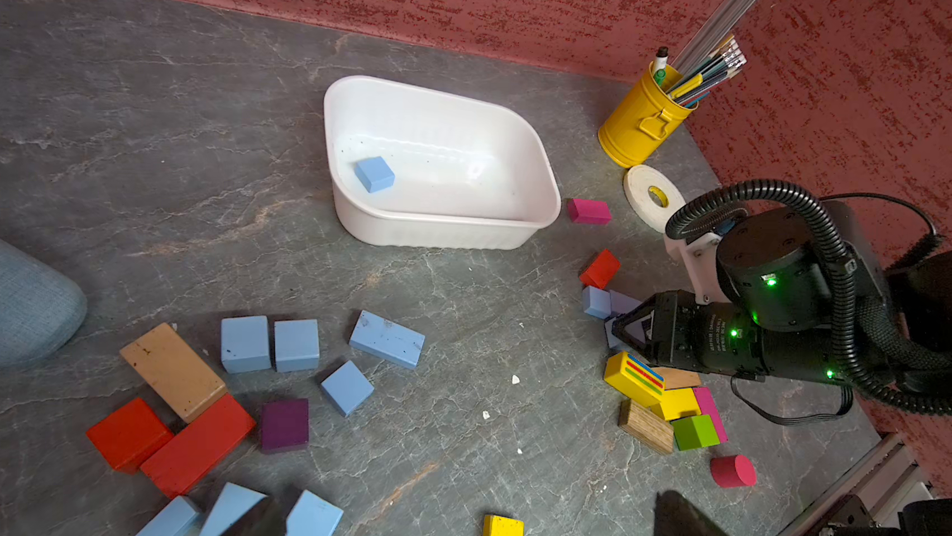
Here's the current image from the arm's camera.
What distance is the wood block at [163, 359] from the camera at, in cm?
about 24.7 cm
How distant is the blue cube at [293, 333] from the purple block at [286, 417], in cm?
about 5.8 cm
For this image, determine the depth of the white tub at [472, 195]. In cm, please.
about 45.8 cm
